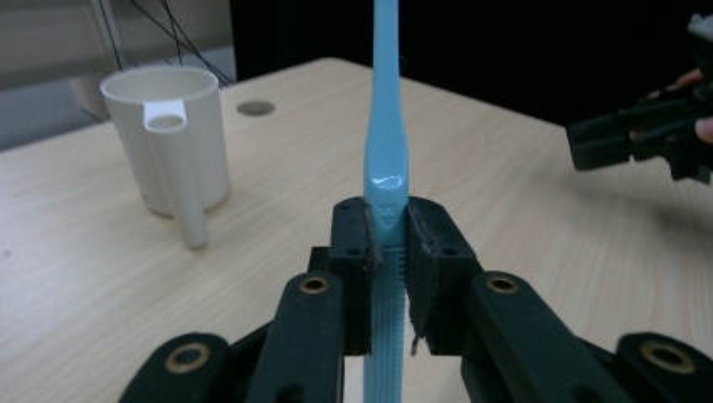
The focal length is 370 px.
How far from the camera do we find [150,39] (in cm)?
139.5

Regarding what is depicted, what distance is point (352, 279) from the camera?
7.5cm

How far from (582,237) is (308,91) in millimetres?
392

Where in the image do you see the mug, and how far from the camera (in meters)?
(172, 135), 0.203 meters

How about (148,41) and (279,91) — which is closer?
(279,91)

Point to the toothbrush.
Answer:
(385,160)

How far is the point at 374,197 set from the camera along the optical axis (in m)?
0.096

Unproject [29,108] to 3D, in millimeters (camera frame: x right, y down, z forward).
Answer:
(-1553, -445, 1718)

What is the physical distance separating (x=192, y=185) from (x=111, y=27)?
1.431 meters

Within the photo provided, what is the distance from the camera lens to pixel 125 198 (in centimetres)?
30.2

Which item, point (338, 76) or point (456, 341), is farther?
point (338, 76)

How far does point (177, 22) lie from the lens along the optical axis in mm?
1427

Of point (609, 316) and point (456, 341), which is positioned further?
point (609, 316)

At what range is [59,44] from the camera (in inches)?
47.44

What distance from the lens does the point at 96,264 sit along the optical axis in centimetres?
24.4

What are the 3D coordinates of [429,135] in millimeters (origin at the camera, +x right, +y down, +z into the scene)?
(89, -82, 450)

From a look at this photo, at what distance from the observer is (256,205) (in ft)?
1.020

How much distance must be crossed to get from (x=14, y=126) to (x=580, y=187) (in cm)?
215.7

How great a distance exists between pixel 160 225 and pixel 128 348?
0.345ft
